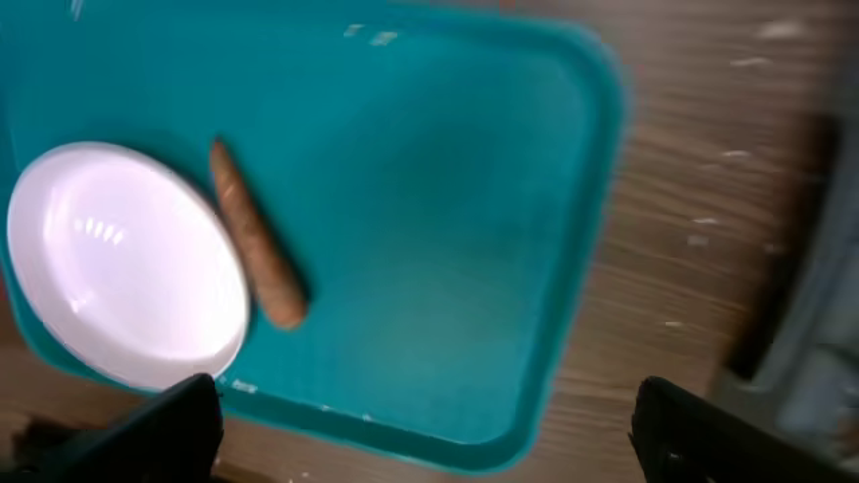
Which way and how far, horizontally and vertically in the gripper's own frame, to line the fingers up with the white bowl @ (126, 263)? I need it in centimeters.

Left by 22.0 centimetres / down by 7.6 centimetres

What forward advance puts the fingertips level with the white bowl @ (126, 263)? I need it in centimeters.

20.7 centimetres

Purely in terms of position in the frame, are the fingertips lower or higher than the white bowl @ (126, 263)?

Lower

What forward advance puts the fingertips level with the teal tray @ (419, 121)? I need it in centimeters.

18.7 centimetres

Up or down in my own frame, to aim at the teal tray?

Up

